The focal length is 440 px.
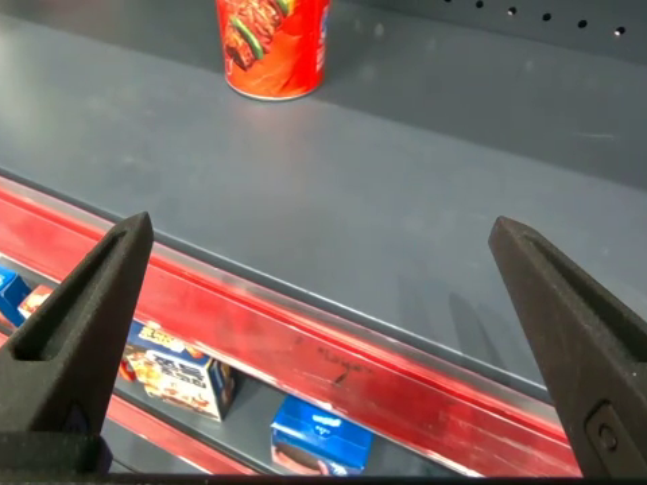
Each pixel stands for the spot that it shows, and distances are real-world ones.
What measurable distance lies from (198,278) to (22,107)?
161 millimetres

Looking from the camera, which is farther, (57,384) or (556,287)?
(556,287)

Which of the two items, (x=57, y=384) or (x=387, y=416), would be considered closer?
(x=57, y=384)

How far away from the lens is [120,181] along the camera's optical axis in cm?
20.4

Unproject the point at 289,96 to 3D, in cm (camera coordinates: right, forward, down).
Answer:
(-2.1, 26.1, -8.6)

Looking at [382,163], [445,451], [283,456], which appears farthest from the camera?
[283,456]

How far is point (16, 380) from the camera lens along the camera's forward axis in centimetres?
6.7

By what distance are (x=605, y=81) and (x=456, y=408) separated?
240mm

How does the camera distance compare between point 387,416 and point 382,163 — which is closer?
point 387,416

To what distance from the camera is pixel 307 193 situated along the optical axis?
0.209m

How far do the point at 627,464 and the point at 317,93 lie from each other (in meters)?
0.230

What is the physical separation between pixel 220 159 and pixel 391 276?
4.12 inches

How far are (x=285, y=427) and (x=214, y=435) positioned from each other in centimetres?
11.4

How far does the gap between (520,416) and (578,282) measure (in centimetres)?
7.6

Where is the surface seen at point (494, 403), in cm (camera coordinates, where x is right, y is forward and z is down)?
(5.8, 15.6, 5.5)

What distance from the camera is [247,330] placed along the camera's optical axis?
0.577 ft

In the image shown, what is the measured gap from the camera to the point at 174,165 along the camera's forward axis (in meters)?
0.215

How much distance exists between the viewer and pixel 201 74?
0.271 m

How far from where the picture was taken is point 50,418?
0.066 metres

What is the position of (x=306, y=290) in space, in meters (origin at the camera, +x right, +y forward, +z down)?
(-0.007, 0.173, 0.019)

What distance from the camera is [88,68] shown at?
26.3cm

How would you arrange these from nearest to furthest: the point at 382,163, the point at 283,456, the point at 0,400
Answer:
the point at 0,400 → the point at 382,163 → the point at 283,456

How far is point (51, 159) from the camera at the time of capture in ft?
0.691
